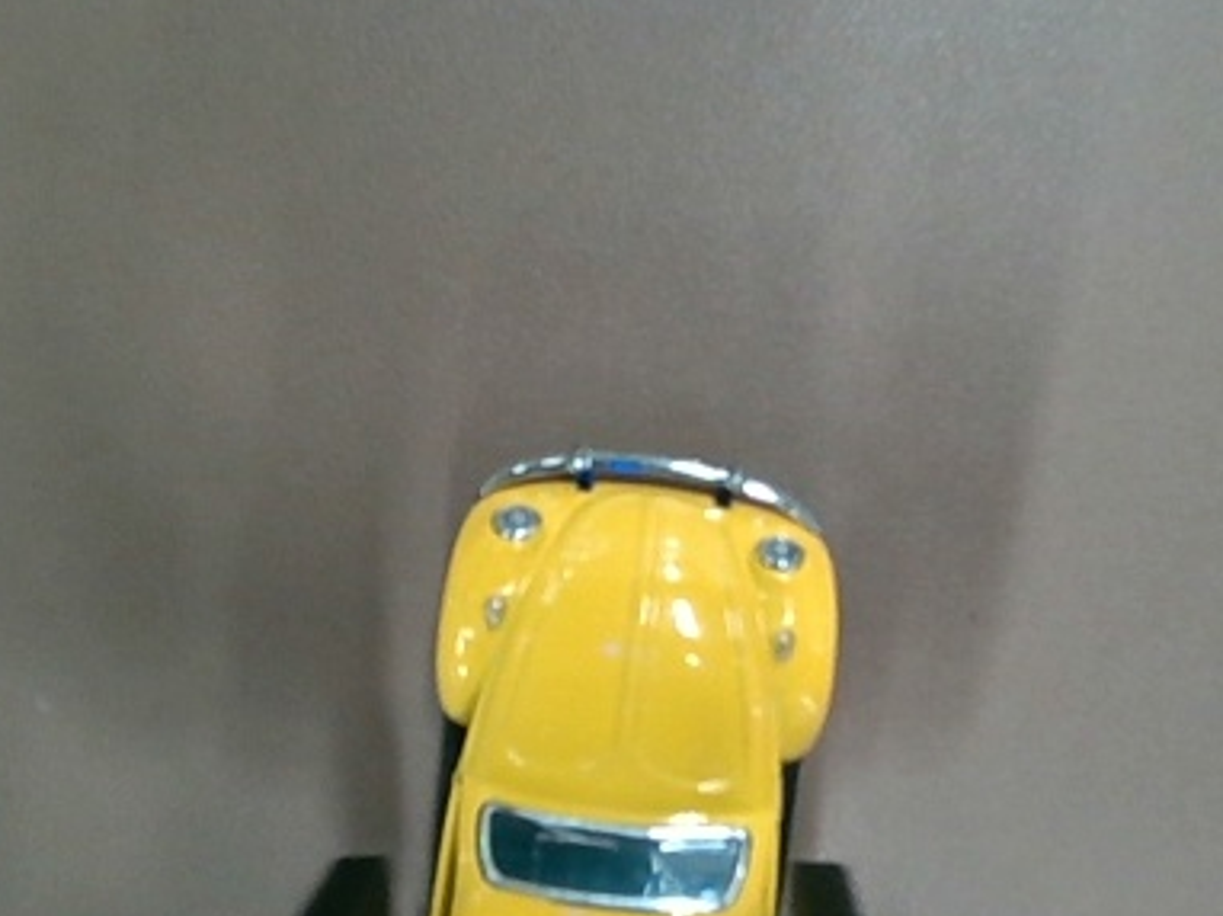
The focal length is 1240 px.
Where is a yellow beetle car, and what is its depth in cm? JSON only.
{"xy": [641, 600], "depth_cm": 13.2}
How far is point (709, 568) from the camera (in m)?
0.13
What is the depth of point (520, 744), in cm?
13.1
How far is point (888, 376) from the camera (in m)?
0.16
